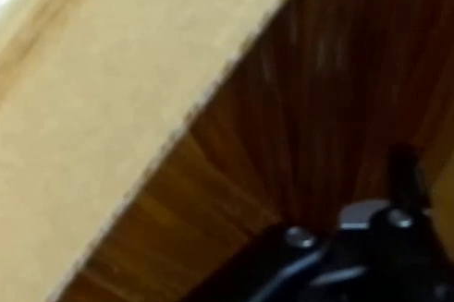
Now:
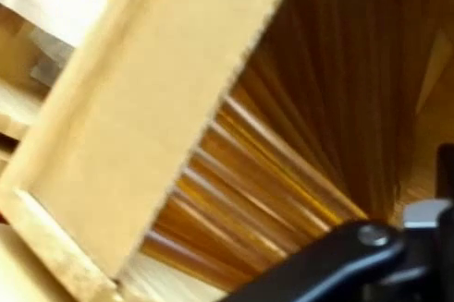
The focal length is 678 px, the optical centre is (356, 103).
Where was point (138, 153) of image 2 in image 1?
[19, 232]
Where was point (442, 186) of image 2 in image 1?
on the gripper
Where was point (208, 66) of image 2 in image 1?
[137, 119]
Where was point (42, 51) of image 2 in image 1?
out of view
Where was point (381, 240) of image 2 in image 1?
on the gripper
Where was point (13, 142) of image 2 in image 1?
out of view
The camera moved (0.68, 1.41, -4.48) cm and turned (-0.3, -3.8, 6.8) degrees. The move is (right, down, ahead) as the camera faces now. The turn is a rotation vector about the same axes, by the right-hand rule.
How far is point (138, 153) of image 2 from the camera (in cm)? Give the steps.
Match in image 1: (19, 232)
Lens distortion: small
Without the rotation = (19, 232) rotated by (0.3, 3.8, -6.8) degrees = (90, 260)
Parallax in y = 260 − 153 = 107 px
Pixels from centre = 260 − 103 = 157 px
Depth = (focal length × move down − pixels from centre × move ahead) ÷ parallax = (678 × 1.41 − 157 × (-4.48)) ÷ 107 = (955.98 − (-703.36)) ÷ 107 = 1659.34 ÷ 107 = 15.5 cm
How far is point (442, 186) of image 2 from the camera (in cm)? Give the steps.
Match in image 1: it moves with the camera, so can't triangulate
Depth ≈ 15.5 cm
